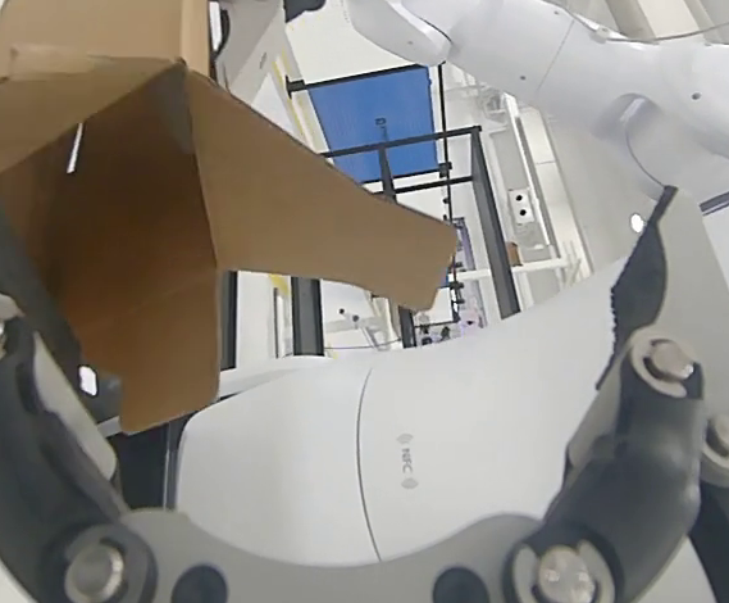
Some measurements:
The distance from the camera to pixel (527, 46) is 19.2 inches.
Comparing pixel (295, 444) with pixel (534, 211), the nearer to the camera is pixel (295, 444).
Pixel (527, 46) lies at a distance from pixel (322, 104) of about 146.2 inches.
